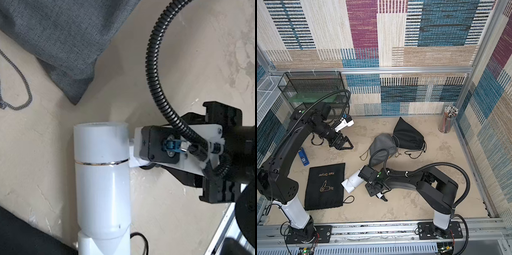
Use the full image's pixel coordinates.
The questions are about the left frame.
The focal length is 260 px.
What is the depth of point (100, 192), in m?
0.290
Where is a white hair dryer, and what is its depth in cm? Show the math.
Pixel: (101, 183)
Opposite edges: (76, 198), (130, 196)
Size in the image = √((130 - 76)² + (198 - 196)²) = 54 px
Actual size ≈ 6.2 cm
Distance = focal length · actual size / size in the image = 260 · 6.2 / 54 = 29.9 cm
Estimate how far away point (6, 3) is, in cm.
27.6
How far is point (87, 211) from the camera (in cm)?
29.4
